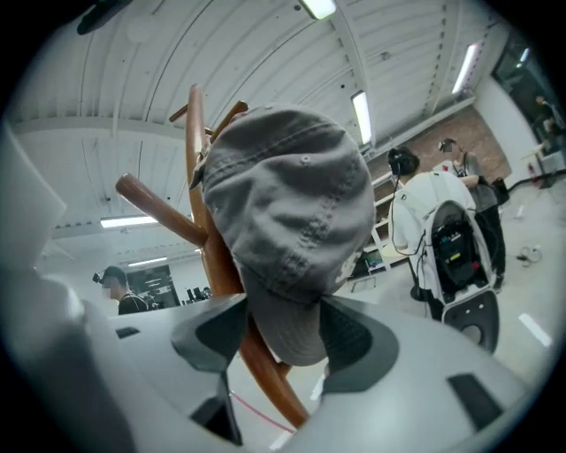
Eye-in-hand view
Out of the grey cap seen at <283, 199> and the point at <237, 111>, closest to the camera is the grey cap seen at <283, 199>.
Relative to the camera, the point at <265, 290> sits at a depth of 7 cm.
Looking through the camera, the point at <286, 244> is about 7 cm away.
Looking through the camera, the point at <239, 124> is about 7 cm away.
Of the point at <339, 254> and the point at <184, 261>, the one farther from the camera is the point at <184, 261>.
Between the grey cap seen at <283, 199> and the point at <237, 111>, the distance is 14 cm.
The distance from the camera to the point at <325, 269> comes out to 7 cm.
